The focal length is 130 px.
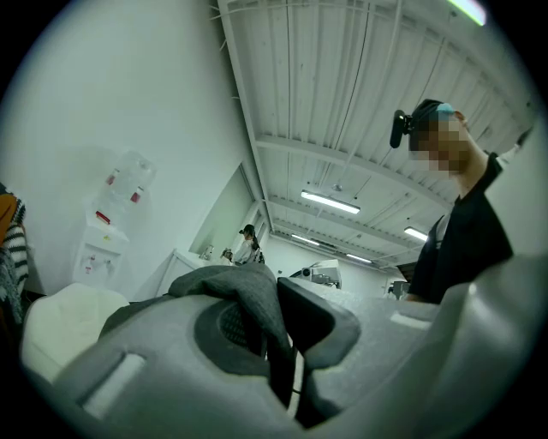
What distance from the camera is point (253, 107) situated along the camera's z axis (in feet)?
4.921

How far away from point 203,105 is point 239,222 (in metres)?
2.515

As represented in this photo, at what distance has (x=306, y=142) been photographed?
177.7cm

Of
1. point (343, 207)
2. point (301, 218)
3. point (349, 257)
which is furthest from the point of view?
point (349, 257)

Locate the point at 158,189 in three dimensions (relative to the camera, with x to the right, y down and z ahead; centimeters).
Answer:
(-103.2, -24.9, 92.3)

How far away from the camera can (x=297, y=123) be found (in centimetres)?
156.9

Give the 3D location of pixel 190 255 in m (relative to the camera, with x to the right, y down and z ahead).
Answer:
(-1.084, 0.487, 1.481)

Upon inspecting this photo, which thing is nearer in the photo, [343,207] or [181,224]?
[181,224]

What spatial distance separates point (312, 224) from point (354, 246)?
74.18 inches

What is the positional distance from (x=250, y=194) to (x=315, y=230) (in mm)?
2608

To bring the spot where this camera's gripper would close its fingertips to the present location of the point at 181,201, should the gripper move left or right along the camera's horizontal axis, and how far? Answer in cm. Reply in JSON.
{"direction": "left", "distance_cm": 100.3}

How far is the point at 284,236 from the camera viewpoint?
488.9 cm

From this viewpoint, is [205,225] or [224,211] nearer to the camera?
[205,225]

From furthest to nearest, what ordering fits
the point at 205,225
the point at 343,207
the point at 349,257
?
1. the point at 349,257
2. the point at 343,207
3. the point at 205,225

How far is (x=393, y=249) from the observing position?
11.150 feet

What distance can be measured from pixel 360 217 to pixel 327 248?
2030 mm

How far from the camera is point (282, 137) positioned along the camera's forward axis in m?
1.866

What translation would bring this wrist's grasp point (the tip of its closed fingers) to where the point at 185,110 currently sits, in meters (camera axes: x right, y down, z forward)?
(-0.827, -1.049, 0.739)

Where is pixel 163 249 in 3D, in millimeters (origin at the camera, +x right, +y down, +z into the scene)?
(-1176, 344, 1108)

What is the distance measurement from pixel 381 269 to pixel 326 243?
2.751 metres

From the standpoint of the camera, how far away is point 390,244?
128.59 inches

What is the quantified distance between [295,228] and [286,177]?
2308mm

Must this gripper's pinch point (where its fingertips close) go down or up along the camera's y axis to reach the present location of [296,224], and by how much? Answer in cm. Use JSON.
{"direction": "down", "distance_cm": 18.4}

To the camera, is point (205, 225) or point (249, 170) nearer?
point (205, 225)

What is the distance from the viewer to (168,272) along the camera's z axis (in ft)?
3.838

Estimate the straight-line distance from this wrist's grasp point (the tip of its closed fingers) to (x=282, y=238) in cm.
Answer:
487.2

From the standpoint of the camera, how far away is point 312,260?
4.568 m
